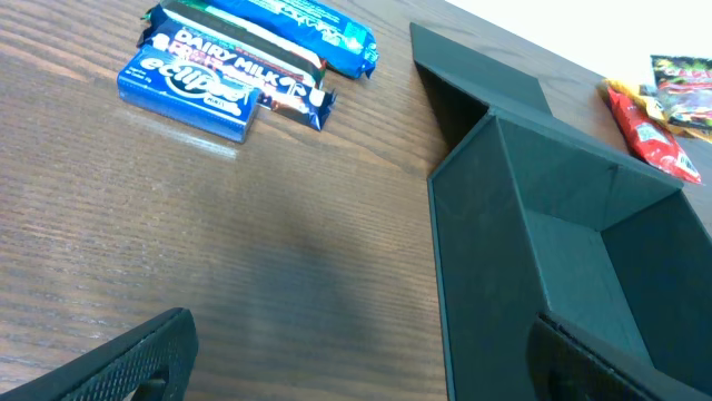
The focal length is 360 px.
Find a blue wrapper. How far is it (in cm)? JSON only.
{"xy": [169, 85], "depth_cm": 22.1}
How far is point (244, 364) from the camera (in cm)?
17.7
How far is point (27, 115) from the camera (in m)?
0.20
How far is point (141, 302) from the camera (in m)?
0.17
